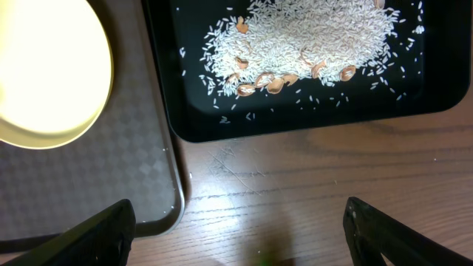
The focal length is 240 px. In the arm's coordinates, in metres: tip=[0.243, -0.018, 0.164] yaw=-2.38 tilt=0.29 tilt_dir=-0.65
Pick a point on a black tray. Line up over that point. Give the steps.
Black tray: at (436, 88)
Where the gripper would land: (242, 139)
Error right in the image ≈ 0.199 m
Error up in the image ≈ 0.058 m
Image right, in the arm's axes = (cos(yaw), sin(yaw)) = (cos(-2.38), sin(-2.38)) = (-0.724, -0.690)
Image up, in the arm's axes = (-sin(yaw), cos(yaw)) = (0.690, -0.724)
Move = error right * image right + error up * image up = 0.199 * (-0.724, -0.690) + 0.058 * (0.690, -0.724) = (-0.104, -0.179) m
Target = tip + move = (0.243, -0.018) + (-0.104, -0.179) = (0.139, -0.197) m
Length of the move = sqrt((-0.104)^2 + (-0.179)^2) = 0.207 m
Already lined up (within 0.02 m)? 0.207 >= 0.02, so no
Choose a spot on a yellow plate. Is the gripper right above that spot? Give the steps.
Yellow plate: at (56, 63)
Where the gripper would land: (242, 139)
Error right in the image ≈ -0.209 m
Error up in the image ≈ 0.084 m
Image right, in the arm's axes = (cos(yaw), sin(yaw)) = (cos(-2.38), sin(-2.38)) = (-0.724, -0.690)
Image up, in the arm's axes = (-sin(yaw), cos(yaw)) = (0.690, -0.724)
Move = error right * image right + error up * image up = -0.209 * (-0.724, -0.690) + 0.084 * (0.690, -0.724) = (0.209, 0.083) m
Target = tip + move = (0.243, -0.018) + (0.209, 0.083) = (0.452, 0.065) m
Length of the move = sqrt(0.209^2 + 0.083^2) = 0.225 m
Lined up (within 0.02 m)? 0.225 >= 0.02, so no
